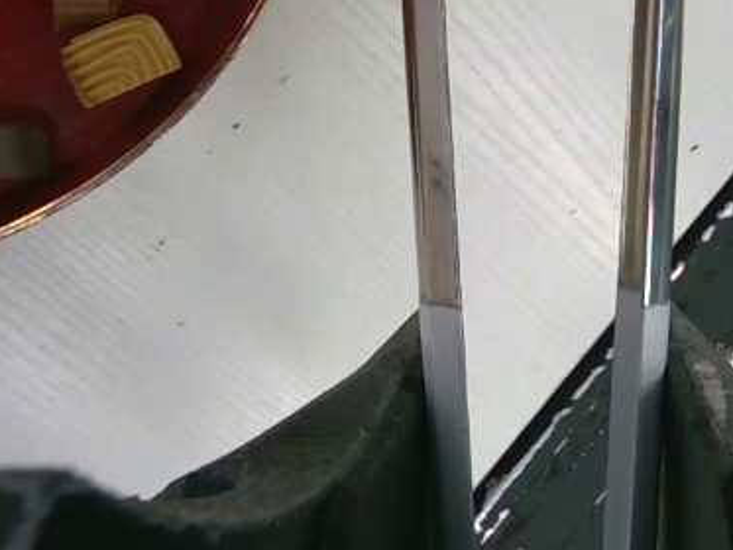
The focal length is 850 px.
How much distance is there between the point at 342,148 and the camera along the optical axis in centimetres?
29.2

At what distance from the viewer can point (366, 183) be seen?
0.296 metres

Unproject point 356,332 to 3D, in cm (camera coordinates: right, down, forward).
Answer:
(-0.2, 2.0, 30.6)

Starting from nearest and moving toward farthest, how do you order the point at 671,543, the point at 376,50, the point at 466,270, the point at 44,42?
the point at 671,543 < the point at 44,42 < the point at 376,50 < the point at 466,270

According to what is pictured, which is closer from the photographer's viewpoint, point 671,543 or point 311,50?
point 671,543

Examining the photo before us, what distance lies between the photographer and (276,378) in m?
0.303

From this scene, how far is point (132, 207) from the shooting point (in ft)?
0.933

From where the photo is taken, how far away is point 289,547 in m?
0.057

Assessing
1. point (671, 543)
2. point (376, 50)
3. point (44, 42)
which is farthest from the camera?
point (376, 50)

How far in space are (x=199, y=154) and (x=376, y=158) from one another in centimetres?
5.6

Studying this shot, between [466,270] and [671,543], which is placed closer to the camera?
[671,543]

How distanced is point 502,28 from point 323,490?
0.818 ft

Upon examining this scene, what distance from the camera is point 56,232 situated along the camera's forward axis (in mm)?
282

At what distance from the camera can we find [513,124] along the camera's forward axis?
11.83 inches

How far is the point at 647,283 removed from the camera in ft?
0.356

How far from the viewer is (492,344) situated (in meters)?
0.315

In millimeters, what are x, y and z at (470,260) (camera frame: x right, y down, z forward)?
(38, -5, 307)

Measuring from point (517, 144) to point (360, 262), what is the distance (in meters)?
0.070

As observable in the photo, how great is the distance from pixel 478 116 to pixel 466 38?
0.091 feet

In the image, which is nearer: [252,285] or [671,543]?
[671,543]

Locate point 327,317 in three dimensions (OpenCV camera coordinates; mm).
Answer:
(-12, 14, 302)

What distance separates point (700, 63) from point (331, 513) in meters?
0.293
